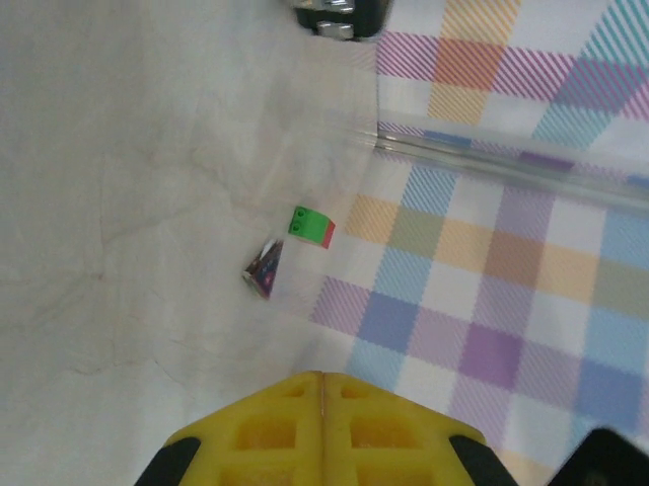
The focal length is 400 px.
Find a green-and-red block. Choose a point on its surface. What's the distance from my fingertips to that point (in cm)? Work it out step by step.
Where the fingertips would meet: pixel (322, 394), depth ≈ 9.3 cm
Green-and-red block: pixel (311, 227), depth ≈ 42.9 cm
Forward = object depth − fingertip depth = 42.9 − 9.3 = 33.6 cm
Right of the fingertips ≈ -0.8 cm
Down from the fingertips ≈ -5.3 cm
Straight-line distance = √(forward² + right² + down²) = √(33.6² + (-0.8)² + (-5.3)²) = 34.0 cm
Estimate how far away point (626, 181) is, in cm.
68.3
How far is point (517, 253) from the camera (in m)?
0.708
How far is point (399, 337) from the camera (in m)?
0.688
